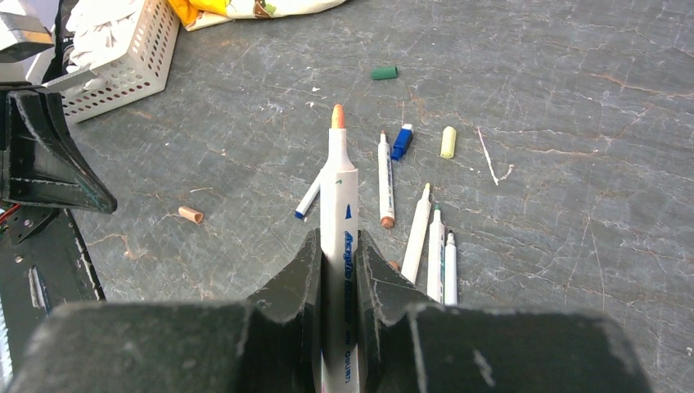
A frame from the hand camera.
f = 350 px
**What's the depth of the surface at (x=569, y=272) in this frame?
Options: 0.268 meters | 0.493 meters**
0.268 meters

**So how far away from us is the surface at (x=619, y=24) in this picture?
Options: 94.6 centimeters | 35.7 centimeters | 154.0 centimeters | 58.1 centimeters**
35.7 centimeters

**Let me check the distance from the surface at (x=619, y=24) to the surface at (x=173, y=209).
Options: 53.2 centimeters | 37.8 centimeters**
53.2 centimeters

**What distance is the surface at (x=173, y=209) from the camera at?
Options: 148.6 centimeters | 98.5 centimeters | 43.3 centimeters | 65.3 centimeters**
43.3 centimeters

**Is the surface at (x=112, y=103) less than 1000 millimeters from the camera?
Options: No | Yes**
Yes

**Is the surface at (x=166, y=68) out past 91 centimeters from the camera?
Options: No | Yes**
No

